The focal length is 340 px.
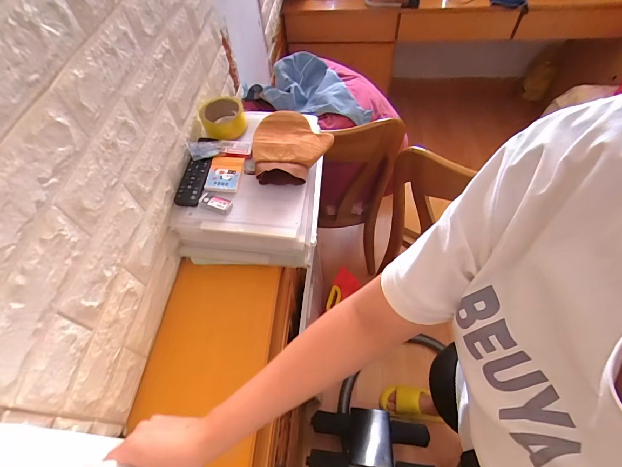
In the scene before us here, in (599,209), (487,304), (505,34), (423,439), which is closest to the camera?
(599,209)

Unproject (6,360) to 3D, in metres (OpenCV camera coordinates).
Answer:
(-0.293, 0.122, 0.323)

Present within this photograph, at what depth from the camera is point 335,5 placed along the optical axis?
153.8cm

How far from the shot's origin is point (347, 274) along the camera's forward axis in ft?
4.00

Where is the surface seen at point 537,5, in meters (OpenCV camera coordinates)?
(0.922, -0.928, 1.367)

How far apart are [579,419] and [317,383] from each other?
0.805ft

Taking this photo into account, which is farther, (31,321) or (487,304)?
(31,321)

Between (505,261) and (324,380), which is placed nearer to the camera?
(505,261)

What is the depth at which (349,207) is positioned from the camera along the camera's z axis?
1264 mm

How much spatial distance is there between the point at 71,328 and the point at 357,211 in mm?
1018

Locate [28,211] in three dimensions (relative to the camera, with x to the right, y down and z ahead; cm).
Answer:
(-29.0, -2.2, 34.5)

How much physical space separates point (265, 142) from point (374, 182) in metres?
0.55

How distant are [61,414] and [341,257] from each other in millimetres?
1422

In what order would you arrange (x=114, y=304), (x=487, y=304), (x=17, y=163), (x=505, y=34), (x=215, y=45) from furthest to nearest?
(x=505, y=34) → (x=215, y=45) → (x=114, y=304) → (x=17, y=163) → (x=487, y=304)

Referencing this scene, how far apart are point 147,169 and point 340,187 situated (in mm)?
684

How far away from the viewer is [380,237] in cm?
179.8

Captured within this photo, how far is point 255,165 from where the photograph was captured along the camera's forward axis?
0.65m

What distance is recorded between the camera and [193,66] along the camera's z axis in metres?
0.70

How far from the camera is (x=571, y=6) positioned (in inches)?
56.57

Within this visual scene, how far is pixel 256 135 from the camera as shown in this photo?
69.9 centimetres

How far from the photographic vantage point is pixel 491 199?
10.92 inches

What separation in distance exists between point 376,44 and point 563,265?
1.77 meters

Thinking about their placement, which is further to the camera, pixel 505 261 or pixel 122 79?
pixel 122 79
